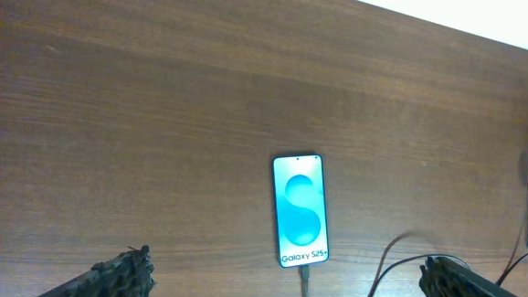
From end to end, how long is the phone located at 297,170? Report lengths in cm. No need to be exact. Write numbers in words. Sixteen centimetres.
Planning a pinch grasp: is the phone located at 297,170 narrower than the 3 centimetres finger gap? No.
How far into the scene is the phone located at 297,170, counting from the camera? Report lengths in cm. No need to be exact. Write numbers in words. Forty-three centimetres.
